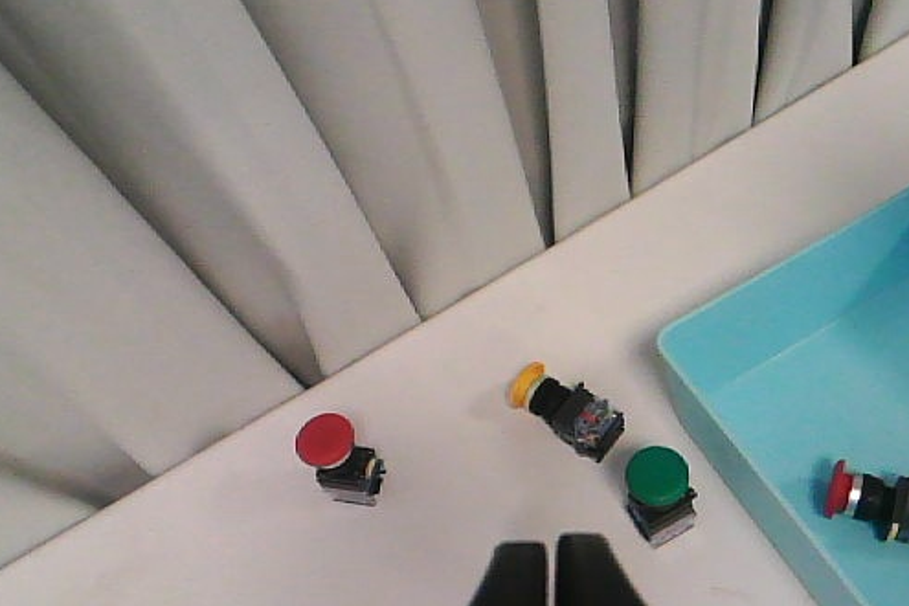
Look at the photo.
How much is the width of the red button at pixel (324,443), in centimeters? 3.7
